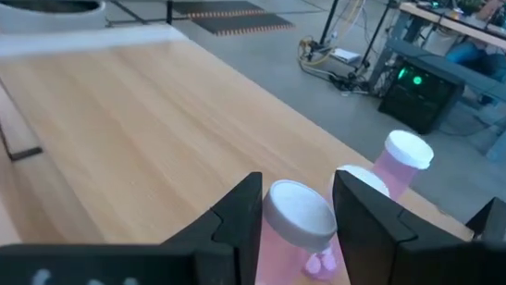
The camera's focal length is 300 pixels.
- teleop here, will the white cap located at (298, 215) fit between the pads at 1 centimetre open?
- Nope
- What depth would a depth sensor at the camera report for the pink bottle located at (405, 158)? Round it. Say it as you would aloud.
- Seventeen centimetres
